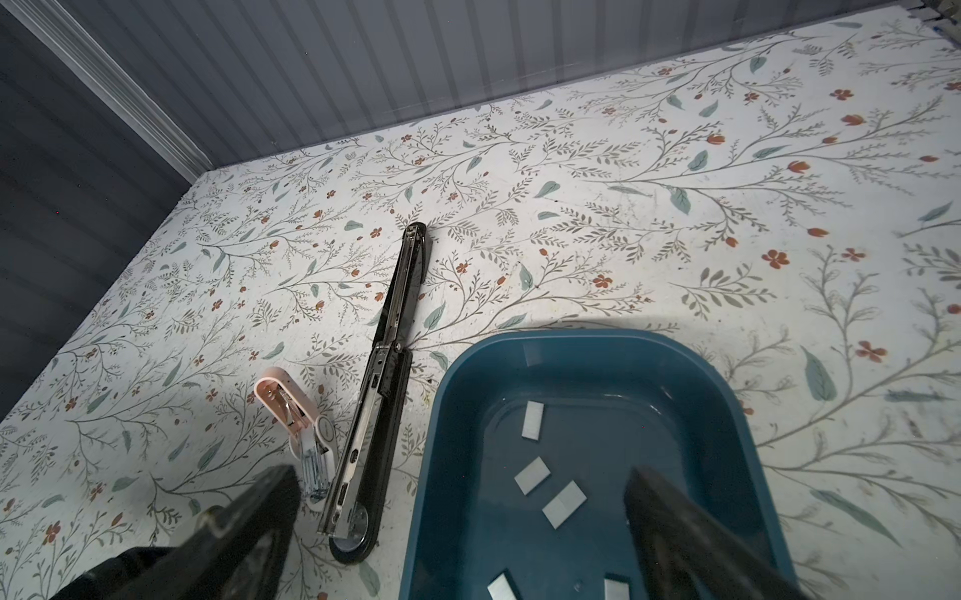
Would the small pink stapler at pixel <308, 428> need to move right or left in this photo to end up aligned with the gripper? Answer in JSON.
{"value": "right"}
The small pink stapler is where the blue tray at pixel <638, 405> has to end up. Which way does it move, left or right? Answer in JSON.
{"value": "left"}
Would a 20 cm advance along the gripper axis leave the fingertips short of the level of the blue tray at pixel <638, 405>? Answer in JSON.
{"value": false}
